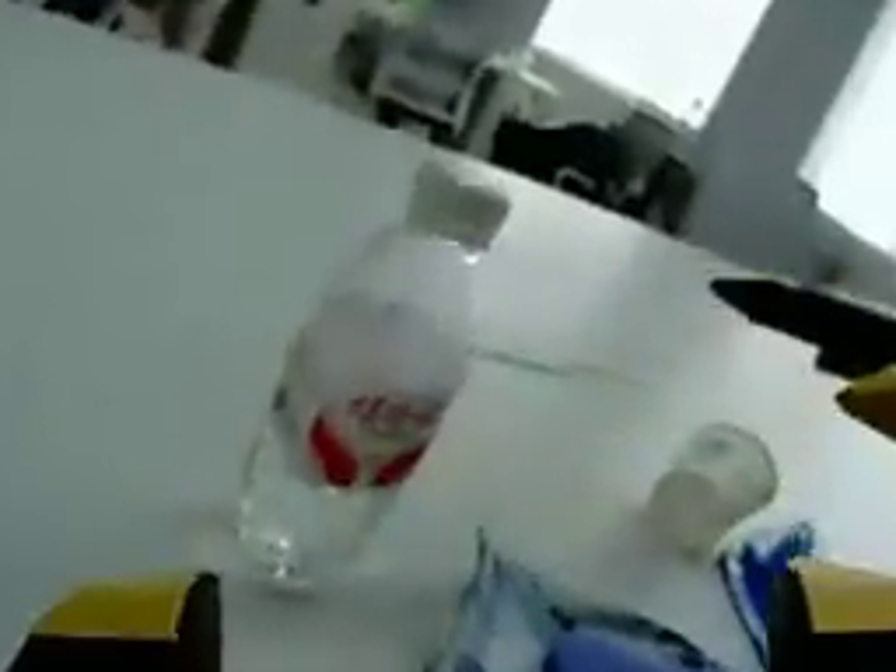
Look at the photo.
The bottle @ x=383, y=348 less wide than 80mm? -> Yes.
